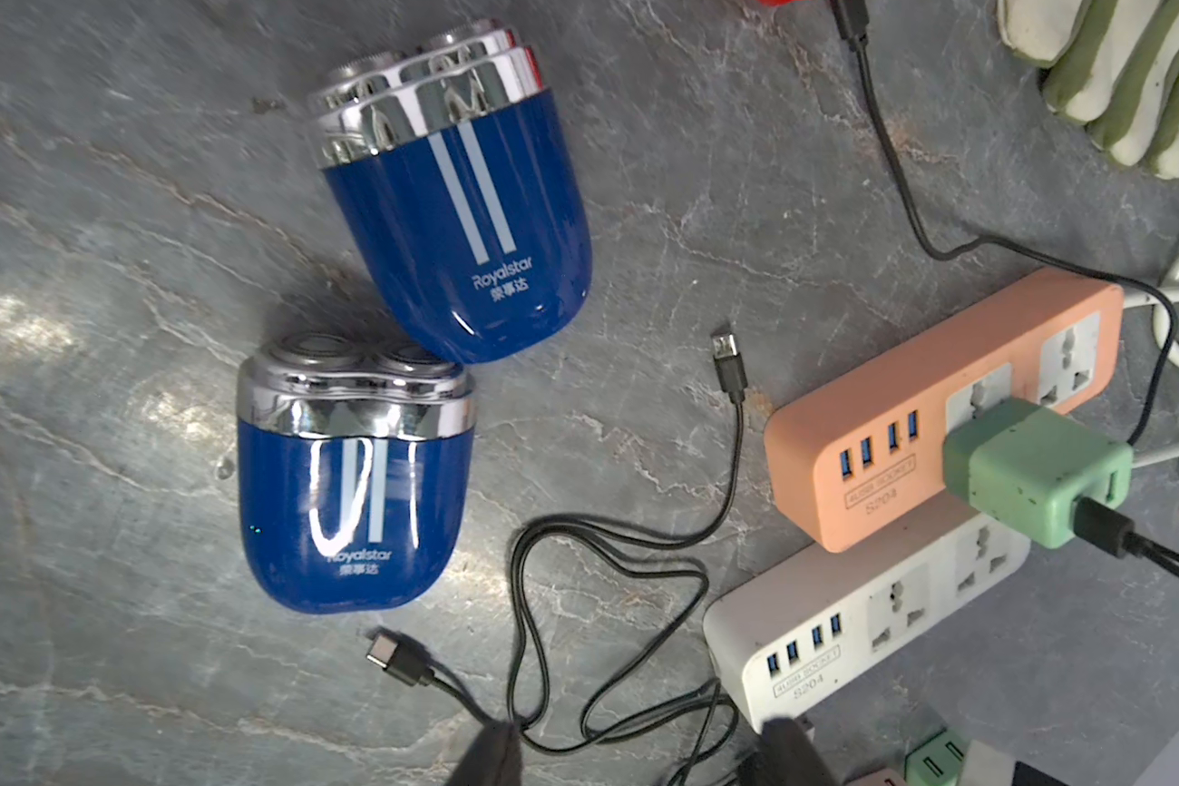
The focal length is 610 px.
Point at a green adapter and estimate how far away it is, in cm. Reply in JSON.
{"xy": [1028, 459], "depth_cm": 21.4}
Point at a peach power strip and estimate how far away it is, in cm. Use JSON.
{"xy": [852, 441], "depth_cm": 21.7}
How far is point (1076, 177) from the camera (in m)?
0.26
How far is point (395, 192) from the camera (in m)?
0.13
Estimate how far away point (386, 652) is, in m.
0.20
